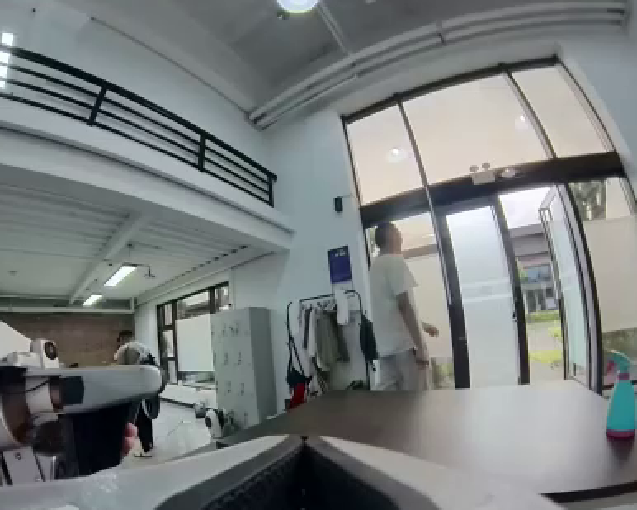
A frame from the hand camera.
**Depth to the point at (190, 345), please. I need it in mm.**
4734 millimeters

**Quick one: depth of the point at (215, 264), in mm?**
4225 millimeters

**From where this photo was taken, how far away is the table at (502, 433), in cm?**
46.8 centimeters

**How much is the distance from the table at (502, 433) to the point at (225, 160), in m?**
3.633 meters

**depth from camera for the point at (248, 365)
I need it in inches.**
118.3 inches

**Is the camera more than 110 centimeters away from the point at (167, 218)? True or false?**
true

